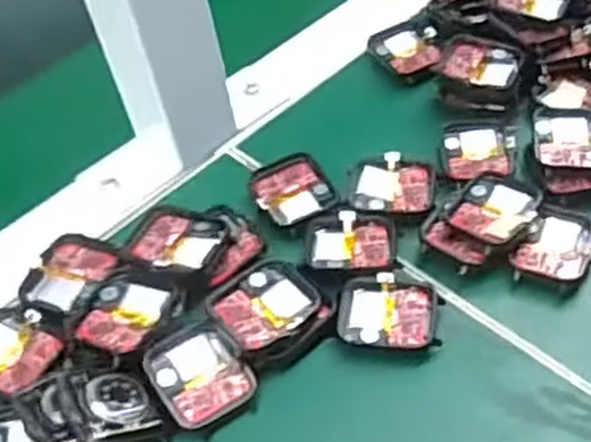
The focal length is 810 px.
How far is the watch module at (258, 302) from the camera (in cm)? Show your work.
Opposite edges: (229, 335), (303, 277)
Real size ≈ 4.1 cm
Apparent size = √((303 − 229)² + (335 − 277)²) = 94 px
Distance = focal length × real size / apparent size = 810 × 4.1 / 94 = 35.3 cm
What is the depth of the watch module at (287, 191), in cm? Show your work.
Opposite edges: (256, 208), (324, 174)
Real size ≈ 3.9 cm
Apparent size = √((324 − 256)² + (208 − 174)²) = 76 px
Distance = focal length × real size / apparent size = 810 × 3.9 / 76 = 41.6 cm
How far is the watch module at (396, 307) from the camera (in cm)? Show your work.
Opposite edges: (338, 303), (443, 303)
Real size ≈ 4.7 cm
Apparent size = 443 − 338 = 105 px
Distance = focal length × real size / apparent size = 810 × 4.7 / 105 = 36.3 cm
